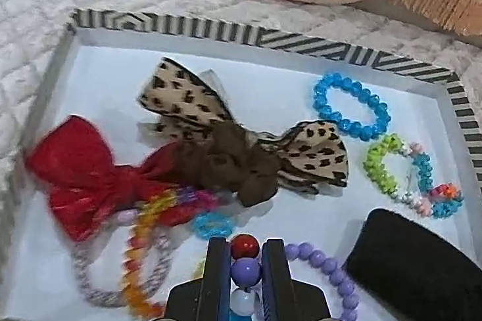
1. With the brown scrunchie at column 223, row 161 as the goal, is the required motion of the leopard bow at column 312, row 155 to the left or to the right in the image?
left
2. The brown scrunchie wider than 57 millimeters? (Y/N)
N
